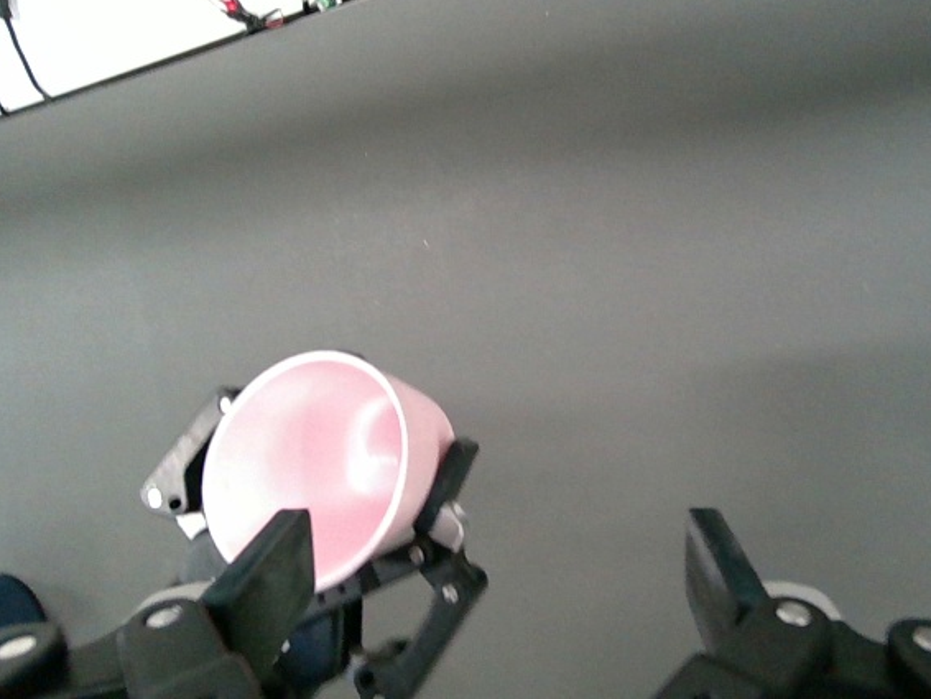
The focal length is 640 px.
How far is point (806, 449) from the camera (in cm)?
53.7
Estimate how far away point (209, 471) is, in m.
0.249
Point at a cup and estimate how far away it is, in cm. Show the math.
Position in the image: (313, 461)
Edges: (218, 426), (419, 512)
Size in pixels = √((419 - 218)² + (512 - 426)²) = 219 px
Physical size ≈ 8.9 cm
Distance = focal length × physical size / size in pixels = 640 × 8.9 / 219 = 26.0 cm
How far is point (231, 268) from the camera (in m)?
0.699
